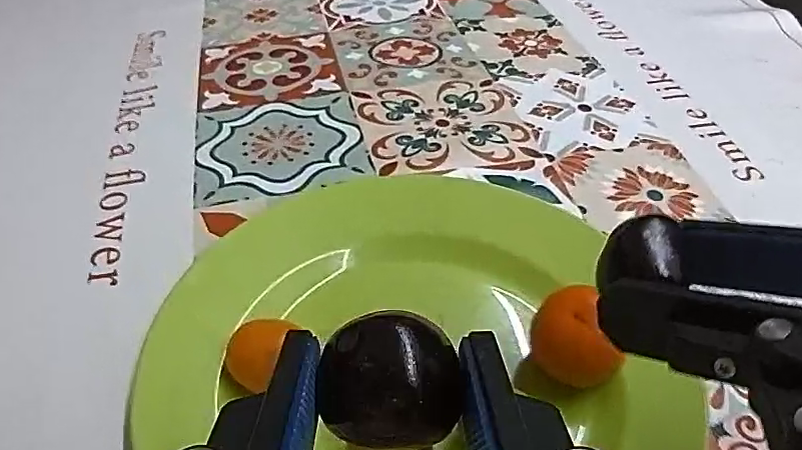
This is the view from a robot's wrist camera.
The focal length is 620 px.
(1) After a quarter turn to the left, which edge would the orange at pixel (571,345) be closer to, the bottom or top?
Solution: top
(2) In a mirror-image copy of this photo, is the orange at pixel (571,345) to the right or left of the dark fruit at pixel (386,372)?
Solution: left
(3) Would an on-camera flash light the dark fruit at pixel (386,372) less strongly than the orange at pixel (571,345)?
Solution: no
